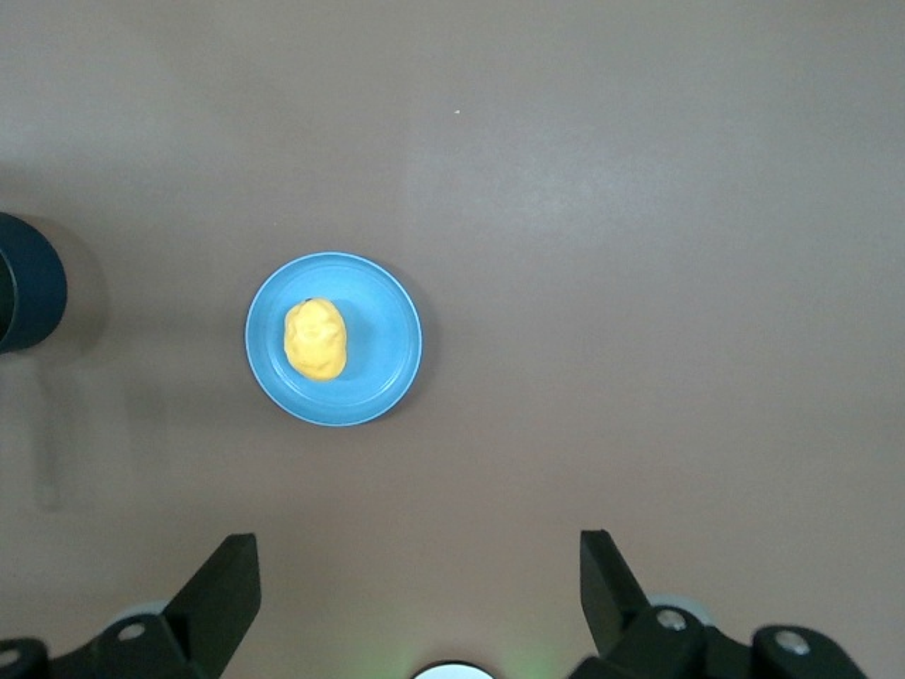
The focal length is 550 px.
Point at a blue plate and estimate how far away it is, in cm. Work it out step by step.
Pixel: (375, 304)
Edge pixels: (246, 339), (420, 339)
Span in the image = 420 − 246 = 174 px
True span ≈ 19.6 cm
Distance from the camera = focal length × true span / span in the image = 550 × 19.6 / 174 = 62.0 cm
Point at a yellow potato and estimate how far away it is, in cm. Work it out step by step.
Pixel: (316, 326)
Edge pixels: (315, 299), (315, 379)
Span in the image = 379 − 299 = 80 px
True span ≈ 8.8 cm
Distance from the camera = focal length × true span / span in the image = 550 × 8.8 / 80 = 60.5 cm
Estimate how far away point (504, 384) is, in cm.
64.3
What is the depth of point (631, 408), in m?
0.65
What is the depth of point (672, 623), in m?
0.10
